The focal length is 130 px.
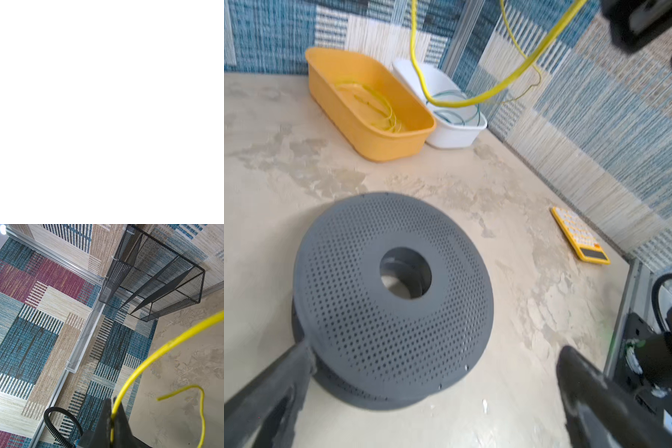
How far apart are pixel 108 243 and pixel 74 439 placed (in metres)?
0.881

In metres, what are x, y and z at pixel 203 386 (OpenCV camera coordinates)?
(0.272, 0.142, 0.375)

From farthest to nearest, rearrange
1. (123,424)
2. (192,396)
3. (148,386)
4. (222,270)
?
(148,386)
(222,270)
(192,396)
(123,424)

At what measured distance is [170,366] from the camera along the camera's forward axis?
0.530 metres

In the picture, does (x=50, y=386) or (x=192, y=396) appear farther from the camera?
(x=50, y=386)

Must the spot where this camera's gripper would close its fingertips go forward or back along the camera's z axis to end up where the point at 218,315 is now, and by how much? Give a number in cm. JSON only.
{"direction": "back", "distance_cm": 3.5}

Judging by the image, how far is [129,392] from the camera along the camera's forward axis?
75.4cm

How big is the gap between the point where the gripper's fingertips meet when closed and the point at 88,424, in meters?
0.714

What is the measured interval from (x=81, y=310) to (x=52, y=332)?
0.642 feet

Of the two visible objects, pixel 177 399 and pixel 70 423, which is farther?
pixel 70 423

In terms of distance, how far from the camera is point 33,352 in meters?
0.640

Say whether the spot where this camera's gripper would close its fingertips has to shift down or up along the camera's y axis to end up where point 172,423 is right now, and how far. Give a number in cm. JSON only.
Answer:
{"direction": "down", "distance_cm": 22.2}

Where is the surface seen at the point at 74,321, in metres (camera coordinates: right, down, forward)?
(-0.210, -0.078, 0.713)

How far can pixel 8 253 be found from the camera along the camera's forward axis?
25.79 inches

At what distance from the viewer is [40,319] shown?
665 millimetres

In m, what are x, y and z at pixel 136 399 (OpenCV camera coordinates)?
(0.127, 0.313, 0.665)

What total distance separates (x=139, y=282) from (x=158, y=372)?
43.1 cm

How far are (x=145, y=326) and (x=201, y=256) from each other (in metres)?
0.459

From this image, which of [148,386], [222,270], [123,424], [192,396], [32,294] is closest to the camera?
[123,424]

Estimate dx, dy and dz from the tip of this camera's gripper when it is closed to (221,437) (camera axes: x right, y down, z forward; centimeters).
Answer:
(25.4, 17.0, 19.9)

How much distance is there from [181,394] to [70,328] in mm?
585

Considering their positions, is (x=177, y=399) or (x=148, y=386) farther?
(x=148, y=386)

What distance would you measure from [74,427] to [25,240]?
3.132 ft

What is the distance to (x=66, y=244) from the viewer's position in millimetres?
600

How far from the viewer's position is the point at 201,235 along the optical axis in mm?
375

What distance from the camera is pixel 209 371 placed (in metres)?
0.375

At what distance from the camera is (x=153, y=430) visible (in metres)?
0.480
